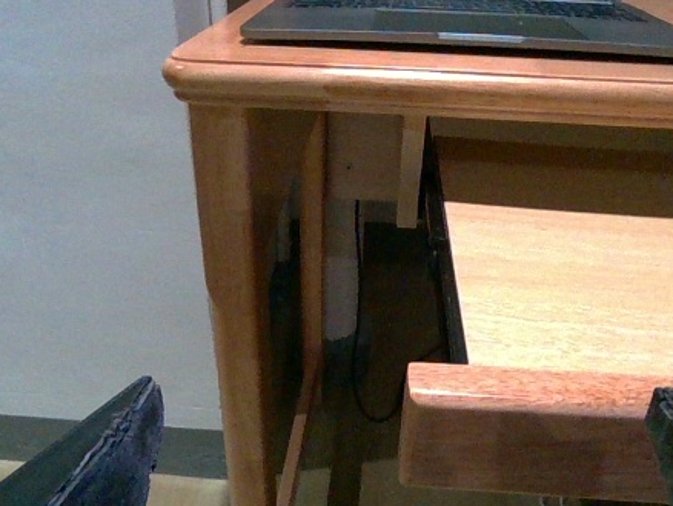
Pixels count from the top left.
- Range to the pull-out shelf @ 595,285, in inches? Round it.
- The pull-out shelf @ 595,285 sits about 12 inches away.
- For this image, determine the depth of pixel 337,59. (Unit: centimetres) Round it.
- Estimated at 36 centimetres.
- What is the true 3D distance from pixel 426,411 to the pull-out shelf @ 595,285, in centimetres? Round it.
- My estimate is 14 centimetres.
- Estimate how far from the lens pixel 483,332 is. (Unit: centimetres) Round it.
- Pixel 483,332 sits about 27 centimetres away.
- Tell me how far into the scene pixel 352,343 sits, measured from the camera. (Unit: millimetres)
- That's 1150 millimetres.
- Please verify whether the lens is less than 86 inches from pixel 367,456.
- Yes
